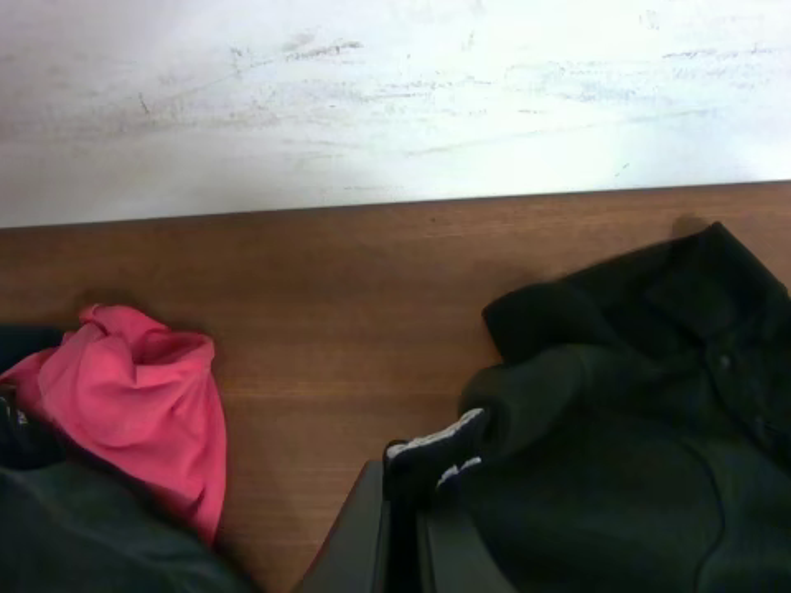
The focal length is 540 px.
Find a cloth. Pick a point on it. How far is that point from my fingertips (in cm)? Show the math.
Where the fingertips would meet: at (405, 487), depth ≈ 9.5 cm
Cloth: at (121, 386), depth ≈ 35.3 cm
Ahead = object depth - fingertip depth = 35.3 - 9.5 = 25.8 cm
Right of the fingertips ≈ -19.1 cm
Down from the fingertips ≈ 2.5 cm
Distance = √(ahead² + right² + down²) = √(25.8² + (-19.1)² + 2.5²) = 32.2 cm
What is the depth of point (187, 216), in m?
0.44
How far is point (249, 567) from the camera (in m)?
0.36
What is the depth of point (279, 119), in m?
0.32
